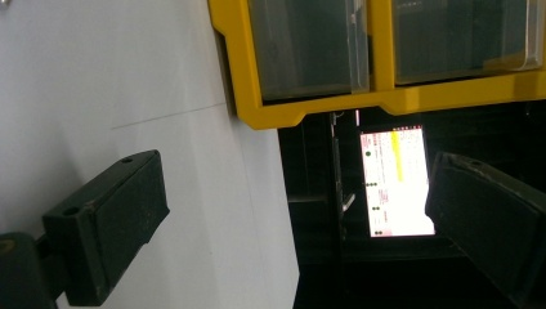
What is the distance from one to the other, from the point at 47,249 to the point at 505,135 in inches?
88.25

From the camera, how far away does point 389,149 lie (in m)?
1.536

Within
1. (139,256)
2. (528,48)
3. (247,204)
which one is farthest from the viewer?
(247,204)

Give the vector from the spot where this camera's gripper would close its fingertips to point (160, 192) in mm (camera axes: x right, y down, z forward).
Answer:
(-42, 5, -30)

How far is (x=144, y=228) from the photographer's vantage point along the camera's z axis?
0.074 meters

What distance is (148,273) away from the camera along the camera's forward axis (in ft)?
0.384

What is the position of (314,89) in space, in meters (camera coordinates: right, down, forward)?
(0.031, -0.048, 0.207)

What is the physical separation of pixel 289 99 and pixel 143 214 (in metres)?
0.159

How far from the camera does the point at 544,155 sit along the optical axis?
1693 mm

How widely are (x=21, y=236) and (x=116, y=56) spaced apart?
0.085 m

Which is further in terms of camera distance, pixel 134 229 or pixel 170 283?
pixel 170 283

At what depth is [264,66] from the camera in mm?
210

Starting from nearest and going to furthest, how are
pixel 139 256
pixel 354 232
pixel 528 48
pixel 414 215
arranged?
pixel 139 256 → pixel 528 48 → pixel 414 215 → pixel 354 232

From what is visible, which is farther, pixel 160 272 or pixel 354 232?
pixel 354 232

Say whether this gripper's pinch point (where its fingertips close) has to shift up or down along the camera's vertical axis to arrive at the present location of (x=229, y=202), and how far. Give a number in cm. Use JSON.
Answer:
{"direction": "down", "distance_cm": 2.9}

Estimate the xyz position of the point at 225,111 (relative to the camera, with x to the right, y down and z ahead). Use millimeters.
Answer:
(-35, -33, 212)

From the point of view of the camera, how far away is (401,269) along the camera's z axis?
46.13 inches

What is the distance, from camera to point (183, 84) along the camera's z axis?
0.514 feet

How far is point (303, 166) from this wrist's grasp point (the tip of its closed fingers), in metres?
1.664

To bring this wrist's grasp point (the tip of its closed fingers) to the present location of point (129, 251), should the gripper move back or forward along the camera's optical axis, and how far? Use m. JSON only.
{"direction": "back", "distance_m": 0.045}

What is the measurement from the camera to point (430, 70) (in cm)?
18.5

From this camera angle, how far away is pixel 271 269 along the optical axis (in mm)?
296

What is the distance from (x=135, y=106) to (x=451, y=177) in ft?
0.389

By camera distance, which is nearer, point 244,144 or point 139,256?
point 139,256

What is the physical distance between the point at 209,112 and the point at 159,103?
0.175ft

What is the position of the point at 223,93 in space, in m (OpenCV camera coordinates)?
(-0.037, -0.046, 0.209)
